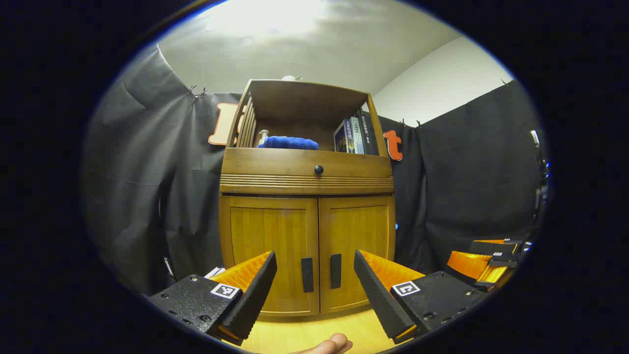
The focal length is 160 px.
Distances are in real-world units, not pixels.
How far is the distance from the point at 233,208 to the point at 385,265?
0.37 m

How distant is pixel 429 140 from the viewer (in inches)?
40.51

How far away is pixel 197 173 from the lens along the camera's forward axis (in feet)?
2.11

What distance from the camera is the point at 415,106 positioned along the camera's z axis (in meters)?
1.24

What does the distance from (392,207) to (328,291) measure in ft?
1.24

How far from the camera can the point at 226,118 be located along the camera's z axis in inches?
29.60

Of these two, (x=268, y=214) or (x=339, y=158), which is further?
(x=339, y=158)

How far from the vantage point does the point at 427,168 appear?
1.03m

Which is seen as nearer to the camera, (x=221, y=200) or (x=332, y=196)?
(x=221, y=200)

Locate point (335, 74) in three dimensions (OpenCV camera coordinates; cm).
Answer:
(29.2, -160.5, 168.0)

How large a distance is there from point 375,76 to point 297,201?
2283 mm

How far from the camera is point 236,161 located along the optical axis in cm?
39.4

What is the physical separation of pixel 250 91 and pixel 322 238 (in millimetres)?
757

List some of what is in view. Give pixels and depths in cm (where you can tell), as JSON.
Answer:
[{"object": "pale floor", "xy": [314, 332]}, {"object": "shoe cabinet", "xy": [307, 211], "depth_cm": 41.3}]

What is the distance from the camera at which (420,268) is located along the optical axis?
0.85 m

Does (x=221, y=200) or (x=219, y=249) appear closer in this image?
(x=221, y=200)

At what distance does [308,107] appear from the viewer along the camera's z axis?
29.09 inches

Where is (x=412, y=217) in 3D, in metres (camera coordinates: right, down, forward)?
(0.741, 0.330, 0.988)
